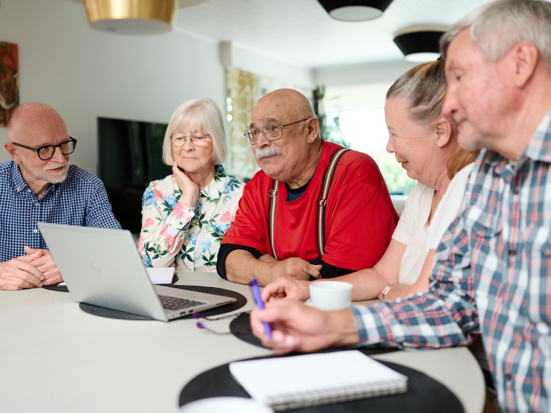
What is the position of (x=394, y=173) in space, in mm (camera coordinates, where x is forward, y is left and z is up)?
(8310, -1983, 557)

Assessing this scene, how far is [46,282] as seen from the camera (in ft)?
5.02

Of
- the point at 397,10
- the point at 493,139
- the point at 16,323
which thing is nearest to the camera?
the point at 493,139

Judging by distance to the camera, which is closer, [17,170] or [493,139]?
[493,139]

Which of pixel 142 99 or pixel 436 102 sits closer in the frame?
pixel 436 102

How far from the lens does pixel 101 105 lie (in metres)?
4.65

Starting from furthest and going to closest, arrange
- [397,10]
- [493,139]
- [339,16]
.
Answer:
1. [397,10]
2. [339,16]
3. [493,139]

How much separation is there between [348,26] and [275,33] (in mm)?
866

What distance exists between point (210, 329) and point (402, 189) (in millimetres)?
7586

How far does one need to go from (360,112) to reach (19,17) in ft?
18.9

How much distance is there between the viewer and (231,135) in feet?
21.4

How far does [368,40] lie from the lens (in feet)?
20.8

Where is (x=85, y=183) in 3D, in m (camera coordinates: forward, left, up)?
(2.17, 0.84, 0.10)

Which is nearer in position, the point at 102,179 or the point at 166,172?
the point at 102,179

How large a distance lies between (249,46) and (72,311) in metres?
5.82

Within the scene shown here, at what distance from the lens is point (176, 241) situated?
204 centimetres

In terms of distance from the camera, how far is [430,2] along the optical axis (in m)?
4.81

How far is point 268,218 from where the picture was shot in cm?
191

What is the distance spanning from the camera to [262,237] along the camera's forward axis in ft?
6.30

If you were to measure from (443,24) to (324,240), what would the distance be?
15.4 ft

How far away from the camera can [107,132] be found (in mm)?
4522

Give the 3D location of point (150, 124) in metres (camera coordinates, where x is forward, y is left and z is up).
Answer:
(5.10, 1.29, 0.85)

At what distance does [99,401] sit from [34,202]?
5.06 ft
